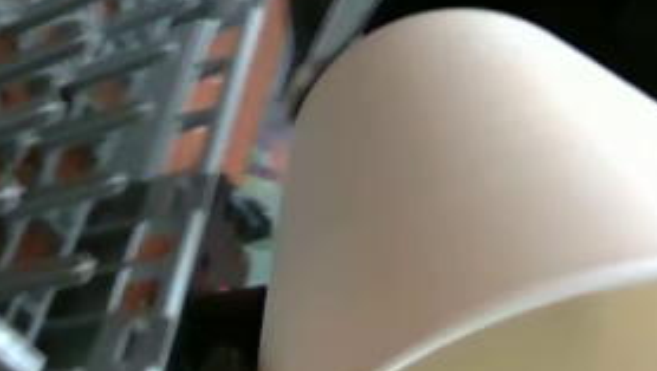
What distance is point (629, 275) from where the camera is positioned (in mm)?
69

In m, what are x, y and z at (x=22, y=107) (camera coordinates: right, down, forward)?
(-0.153, -0.039, 0.369)

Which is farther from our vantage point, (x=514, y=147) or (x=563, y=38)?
(x=563, y=38)

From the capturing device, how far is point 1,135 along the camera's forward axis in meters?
0.37

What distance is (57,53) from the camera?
1.435 feet

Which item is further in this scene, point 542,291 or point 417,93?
point 417,93

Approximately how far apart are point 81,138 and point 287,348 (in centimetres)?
41.4

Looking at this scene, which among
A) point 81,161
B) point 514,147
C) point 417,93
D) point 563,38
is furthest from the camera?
point 81,161

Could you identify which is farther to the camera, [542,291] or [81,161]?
[81,161]

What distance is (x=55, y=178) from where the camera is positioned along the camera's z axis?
448 millimetres

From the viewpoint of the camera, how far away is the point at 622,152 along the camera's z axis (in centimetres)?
8.8

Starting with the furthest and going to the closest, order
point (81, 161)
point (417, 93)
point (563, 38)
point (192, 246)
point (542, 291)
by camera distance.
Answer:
point (81, 161), point (192, 246), point (563, 38), point (417, 93), point (542, 291)

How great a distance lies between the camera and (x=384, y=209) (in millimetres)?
90

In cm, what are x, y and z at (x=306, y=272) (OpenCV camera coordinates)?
(-0.3, 1.0, 9.1)

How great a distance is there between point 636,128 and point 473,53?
0.098ft

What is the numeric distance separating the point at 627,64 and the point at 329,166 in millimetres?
110

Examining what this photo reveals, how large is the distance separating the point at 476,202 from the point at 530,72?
1.36 inches

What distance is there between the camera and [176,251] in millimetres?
407

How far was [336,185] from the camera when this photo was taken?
0.338ft

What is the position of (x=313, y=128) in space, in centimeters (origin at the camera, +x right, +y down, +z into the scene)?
(-0.3, -0.9, 12.4)

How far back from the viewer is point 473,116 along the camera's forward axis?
0.10 meters

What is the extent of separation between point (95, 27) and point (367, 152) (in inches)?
17.25

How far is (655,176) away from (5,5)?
0.43 meters
